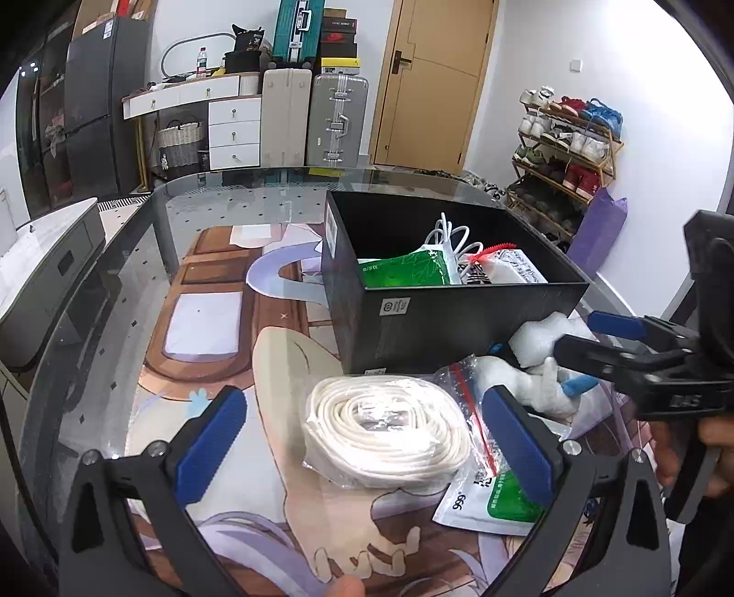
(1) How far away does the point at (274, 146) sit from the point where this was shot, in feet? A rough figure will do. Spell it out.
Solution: Five feet
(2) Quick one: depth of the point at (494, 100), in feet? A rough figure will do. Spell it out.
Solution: Six feet
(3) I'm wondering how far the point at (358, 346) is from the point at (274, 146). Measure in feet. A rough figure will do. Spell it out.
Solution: Six feet
